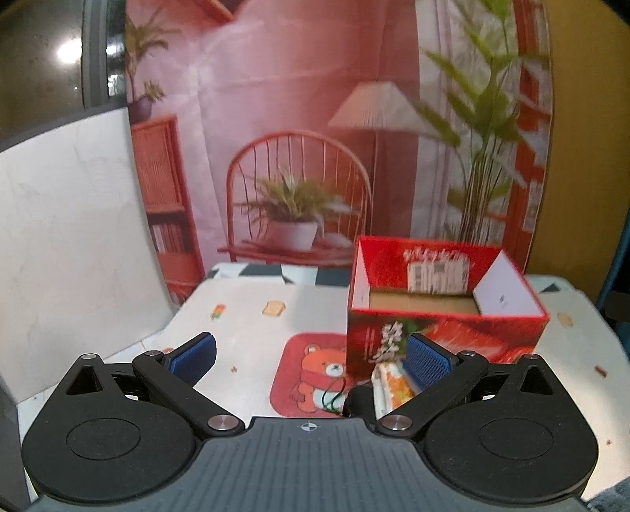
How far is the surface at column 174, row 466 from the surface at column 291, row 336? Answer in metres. 0.483 metres
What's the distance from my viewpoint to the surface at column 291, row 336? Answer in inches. 20.4 inches
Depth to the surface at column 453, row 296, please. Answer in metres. 0.571 metres
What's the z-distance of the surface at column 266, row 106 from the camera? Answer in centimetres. 66.7 centimetres
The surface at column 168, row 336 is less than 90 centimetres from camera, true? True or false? True
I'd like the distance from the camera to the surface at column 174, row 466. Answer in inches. 1.7 inches
